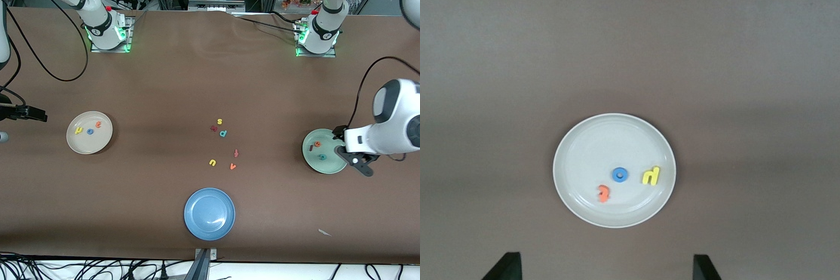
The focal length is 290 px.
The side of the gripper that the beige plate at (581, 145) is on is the left.
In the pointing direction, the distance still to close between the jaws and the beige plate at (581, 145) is 12.6 in.
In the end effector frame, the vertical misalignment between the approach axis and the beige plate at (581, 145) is 1.4 in up.
